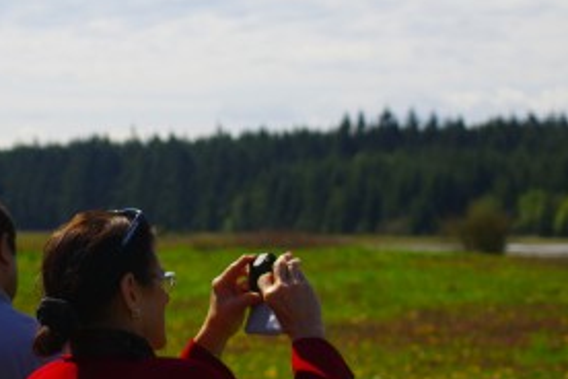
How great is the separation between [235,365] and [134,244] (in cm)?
1711

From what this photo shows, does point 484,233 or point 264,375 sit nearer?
point 264,375

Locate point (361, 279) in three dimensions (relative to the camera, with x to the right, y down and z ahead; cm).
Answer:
(162, 188, 3501)

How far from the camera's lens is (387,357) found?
21.4 metres

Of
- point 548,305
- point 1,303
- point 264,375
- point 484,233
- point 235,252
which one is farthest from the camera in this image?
point 484,233

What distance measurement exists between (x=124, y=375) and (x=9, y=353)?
922 mm

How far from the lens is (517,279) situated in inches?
1418

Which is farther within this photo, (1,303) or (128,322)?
(1,303)

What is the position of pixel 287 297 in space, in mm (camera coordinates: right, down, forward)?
(6, 232, 3566)

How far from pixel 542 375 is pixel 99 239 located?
16345mm

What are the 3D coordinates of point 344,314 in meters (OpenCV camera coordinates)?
(1.02, 2.10, 28.09)

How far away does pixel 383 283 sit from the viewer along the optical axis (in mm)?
33975

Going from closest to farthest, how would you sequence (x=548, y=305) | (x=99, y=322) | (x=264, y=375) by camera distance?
(x=99, y=322) < (x=264, y=375) < (x=548, y=305)

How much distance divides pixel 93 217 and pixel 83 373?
349 mm

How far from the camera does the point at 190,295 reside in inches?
1245

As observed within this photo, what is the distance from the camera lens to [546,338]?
77.0 ft

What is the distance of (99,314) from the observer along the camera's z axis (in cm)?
352

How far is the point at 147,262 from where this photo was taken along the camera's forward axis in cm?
357

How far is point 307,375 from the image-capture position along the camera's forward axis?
3488mm

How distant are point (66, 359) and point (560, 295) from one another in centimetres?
2928

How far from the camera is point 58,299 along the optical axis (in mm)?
3517

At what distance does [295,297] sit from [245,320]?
13.1 inches
